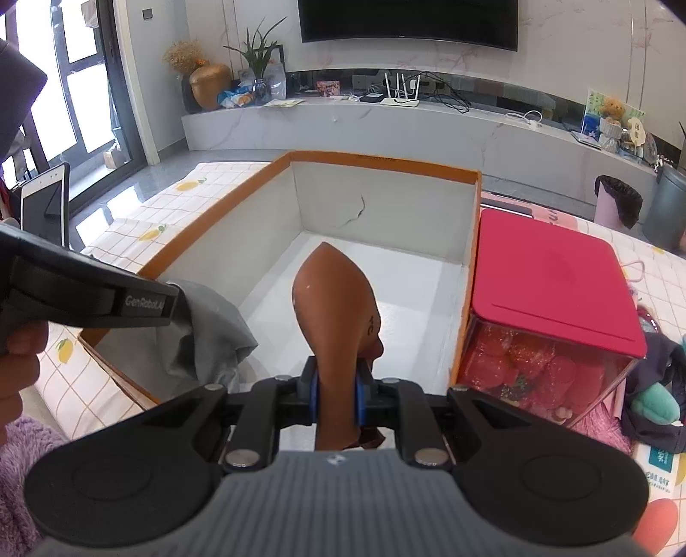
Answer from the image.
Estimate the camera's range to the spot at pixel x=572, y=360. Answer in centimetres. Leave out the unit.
15.3
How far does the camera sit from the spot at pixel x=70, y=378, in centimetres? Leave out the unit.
26.0
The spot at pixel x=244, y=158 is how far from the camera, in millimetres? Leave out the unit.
1867
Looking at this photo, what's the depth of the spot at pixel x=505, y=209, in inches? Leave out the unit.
16.9
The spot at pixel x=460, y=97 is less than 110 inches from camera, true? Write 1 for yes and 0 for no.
1
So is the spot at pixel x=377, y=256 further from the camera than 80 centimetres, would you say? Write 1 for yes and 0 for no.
0
